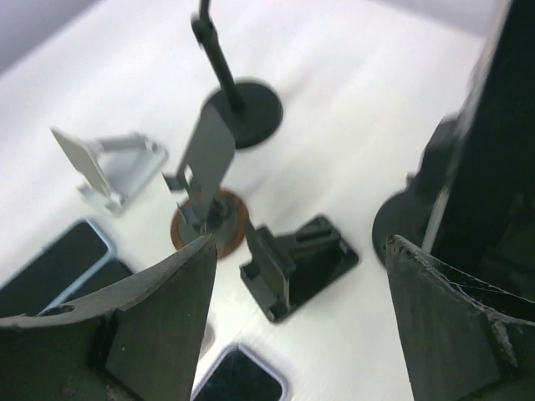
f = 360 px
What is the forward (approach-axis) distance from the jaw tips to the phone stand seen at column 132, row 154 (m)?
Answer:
around 0.271m
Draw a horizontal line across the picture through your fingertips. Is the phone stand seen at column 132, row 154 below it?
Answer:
no
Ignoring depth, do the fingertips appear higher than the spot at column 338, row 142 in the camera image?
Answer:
no
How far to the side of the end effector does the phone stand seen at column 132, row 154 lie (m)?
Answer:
left: 0.228m
